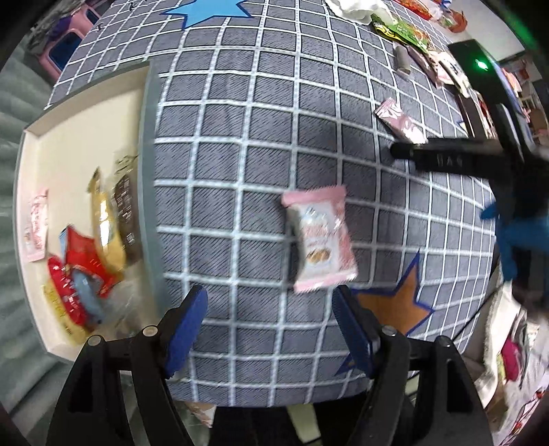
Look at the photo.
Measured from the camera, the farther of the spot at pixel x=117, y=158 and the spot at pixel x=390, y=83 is the spot at pixel x=390, y=83.
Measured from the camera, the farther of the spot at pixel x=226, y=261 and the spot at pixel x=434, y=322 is the spot at pixel x=434, y=322.
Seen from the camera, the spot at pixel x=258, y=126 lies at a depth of 16.9 cm.
